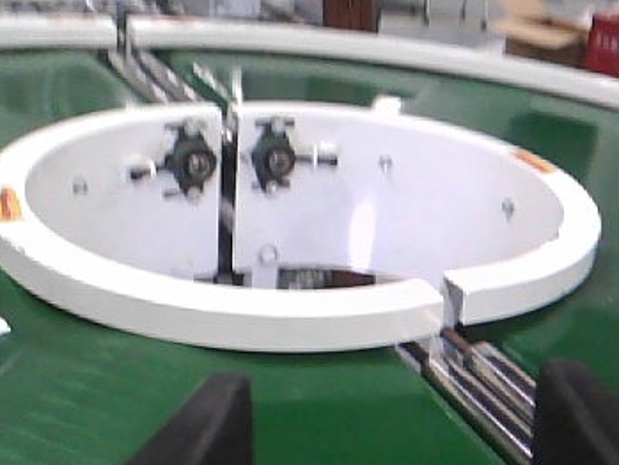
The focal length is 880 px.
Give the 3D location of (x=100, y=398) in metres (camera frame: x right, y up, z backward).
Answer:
(-0.143, -0.115, -0.630)

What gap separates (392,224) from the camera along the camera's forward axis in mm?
1210

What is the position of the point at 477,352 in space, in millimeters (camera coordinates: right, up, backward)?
(139, -99, -721)

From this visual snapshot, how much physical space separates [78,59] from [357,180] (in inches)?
22.90

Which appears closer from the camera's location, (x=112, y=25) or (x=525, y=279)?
(x=525, y=279)

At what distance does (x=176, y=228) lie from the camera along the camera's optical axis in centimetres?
116.7

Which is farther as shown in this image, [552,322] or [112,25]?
[112,25]

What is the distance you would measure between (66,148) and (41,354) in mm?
381

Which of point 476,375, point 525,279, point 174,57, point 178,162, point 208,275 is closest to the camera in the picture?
point 476,375

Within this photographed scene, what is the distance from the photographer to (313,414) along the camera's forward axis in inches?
24.79

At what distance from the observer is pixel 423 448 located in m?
0.602

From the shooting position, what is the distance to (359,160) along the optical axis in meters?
1.213

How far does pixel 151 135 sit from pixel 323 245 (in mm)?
292

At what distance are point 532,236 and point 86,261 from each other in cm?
51.8

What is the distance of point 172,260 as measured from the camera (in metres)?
1.178

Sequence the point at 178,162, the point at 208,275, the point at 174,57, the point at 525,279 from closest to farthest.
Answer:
the point at 525,279
the point at 178,162
the point at 208,275
the point at 174,57

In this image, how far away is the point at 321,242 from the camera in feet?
4.111

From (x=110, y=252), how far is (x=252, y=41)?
74.3 cm

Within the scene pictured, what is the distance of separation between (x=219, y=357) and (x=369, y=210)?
57.4 centimetres

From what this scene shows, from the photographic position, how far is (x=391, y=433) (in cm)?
61.4

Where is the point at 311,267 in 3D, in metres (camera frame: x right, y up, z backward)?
(0.004, -0.050, -1.265)

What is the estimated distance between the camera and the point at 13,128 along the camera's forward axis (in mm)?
1149

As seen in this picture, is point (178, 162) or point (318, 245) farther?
point (318, 245)
